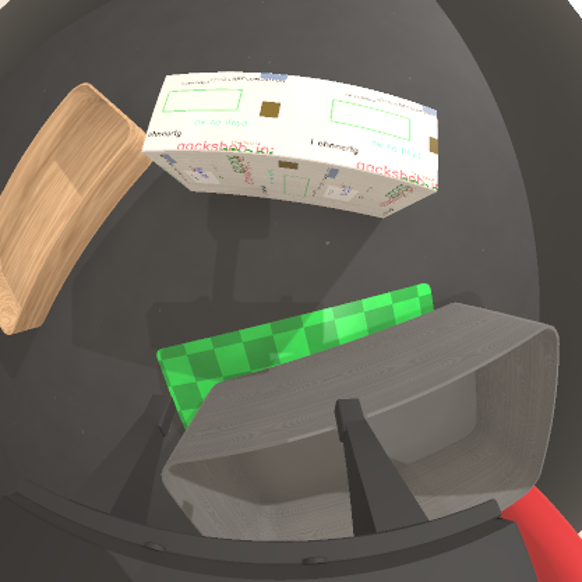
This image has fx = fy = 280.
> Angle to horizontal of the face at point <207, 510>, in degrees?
90
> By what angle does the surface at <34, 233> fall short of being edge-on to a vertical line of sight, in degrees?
90
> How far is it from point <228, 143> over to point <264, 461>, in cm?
33.7
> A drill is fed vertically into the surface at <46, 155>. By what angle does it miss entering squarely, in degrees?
89
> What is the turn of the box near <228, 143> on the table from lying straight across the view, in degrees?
9
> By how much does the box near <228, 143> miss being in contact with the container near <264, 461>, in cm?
11.5
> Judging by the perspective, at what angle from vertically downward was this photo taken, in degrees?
5
